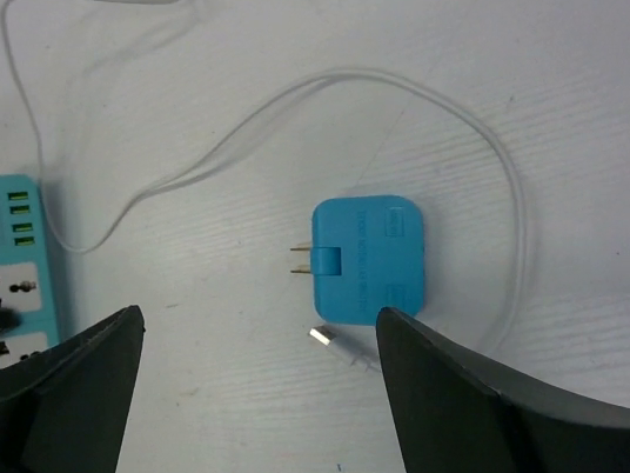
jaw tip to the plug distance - 95mm
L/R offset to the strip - left 172mm
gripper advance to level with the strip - 116mm
